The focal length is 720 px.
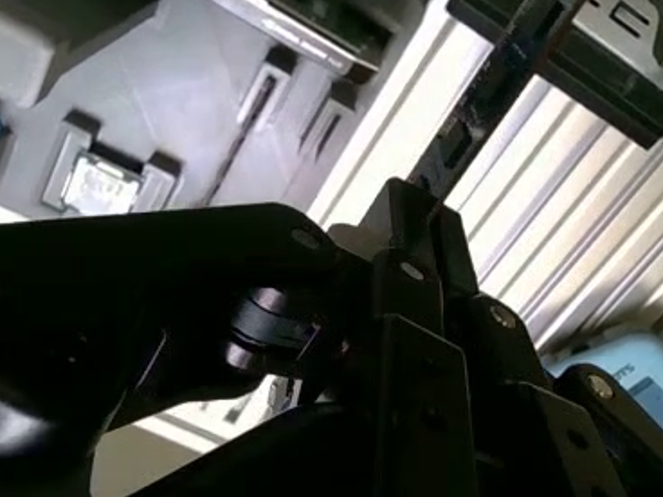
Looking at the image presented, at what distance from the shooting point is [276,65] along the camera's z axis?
349 millimetres

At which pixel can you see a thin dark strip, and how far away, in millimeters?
(519, 56), 139 millimeters

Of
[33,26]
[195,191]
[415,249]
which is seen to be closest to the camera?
[415,249]

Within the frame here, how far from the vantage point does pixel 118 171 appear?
0.391m

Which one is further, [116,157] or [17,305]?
[116,157]

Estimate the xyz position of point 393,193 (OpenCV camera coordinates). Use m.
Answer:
(0.013, -0.011, 0.146)

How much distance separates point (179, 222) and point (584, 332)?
1.284 ft

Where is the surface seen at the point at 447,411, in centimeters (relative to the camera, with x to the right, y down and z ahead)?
(1.4, 1.9, 8.2)

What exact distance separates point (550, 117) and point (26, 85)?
0.846 feet

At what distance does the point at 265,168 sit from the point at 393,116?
7.6 centimetres

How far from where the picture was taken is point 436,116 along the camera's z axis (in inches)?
14.99

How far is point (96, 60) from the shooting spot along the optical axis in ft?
1.225

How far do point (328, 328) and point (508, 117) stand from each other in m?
0.301

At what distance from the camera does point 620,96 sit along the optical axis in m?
0.227

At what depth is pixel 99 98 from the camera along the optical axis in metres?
0.383

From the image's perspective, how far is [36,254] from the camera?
8.3 cm

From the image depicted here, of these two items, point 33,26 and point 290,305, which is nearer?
point 290,305

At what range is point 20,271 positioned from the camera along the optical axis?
80 millimetres
